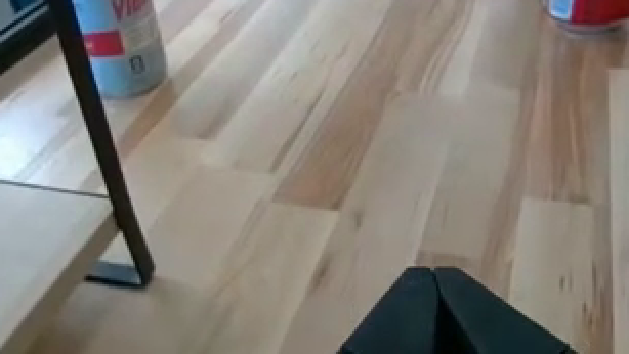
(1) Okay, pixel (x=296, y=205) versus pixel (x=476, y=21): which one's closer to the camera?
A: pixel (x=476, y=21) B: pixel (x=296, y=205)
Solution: B
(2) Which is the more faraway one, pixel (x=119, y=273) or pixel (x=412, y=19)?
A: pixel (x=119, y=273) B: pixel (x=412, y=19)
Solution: B
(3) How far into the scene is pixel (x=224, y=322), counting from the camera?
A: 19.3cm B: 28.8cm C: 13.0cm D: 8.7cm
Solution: B
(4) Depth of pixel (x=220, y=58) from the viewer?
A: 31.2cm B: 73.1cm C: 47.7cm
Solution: C
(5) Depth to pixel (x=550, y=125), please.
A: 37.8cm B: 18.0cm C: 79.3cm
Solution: A
